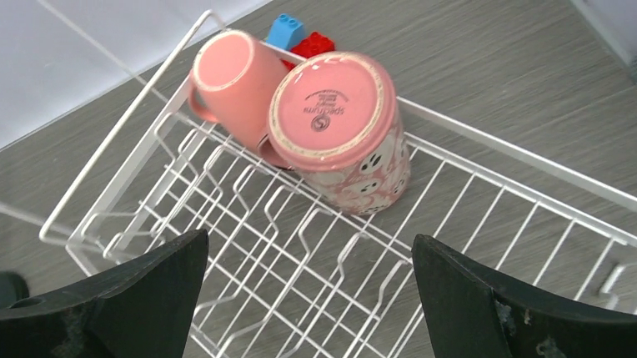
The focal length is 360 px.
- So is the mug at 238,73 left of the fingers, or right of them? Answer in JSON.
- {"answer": "left"}
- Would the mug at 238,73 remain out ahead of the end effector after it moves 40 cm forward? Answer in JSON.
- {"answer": false}
